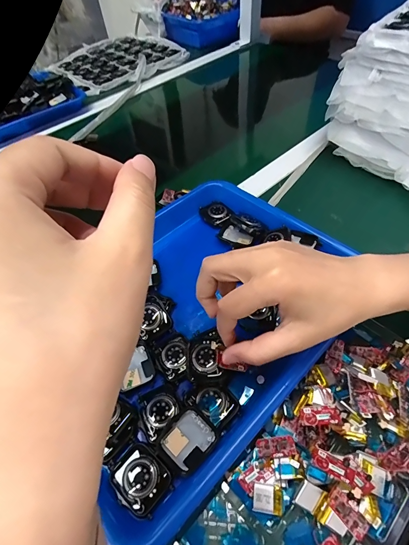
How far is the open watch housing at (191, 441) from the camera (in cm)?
24.6
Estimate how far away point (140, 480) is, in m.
0.230
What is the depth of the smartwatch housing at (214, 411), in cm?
26.2
